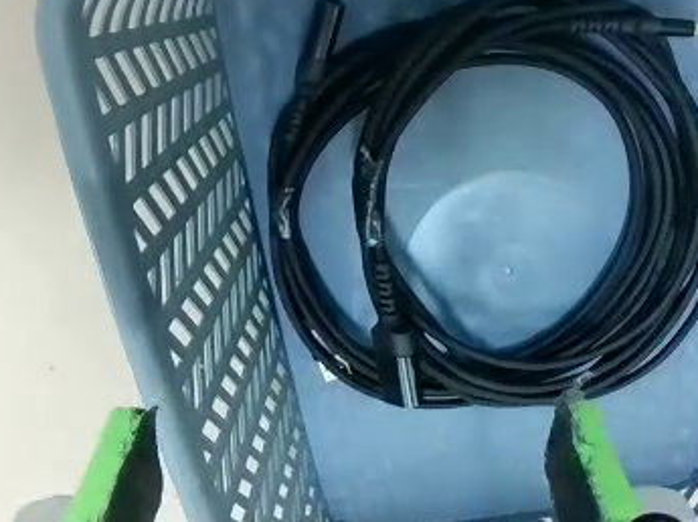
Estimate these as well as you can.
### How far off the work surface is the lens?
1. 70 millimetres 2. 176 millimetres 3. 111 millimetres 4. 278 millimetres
4. 278 millimetres

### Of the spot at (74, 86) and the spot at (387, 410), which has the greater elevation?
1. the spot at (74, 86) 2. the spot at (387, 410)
1. the spot at (74, 86)

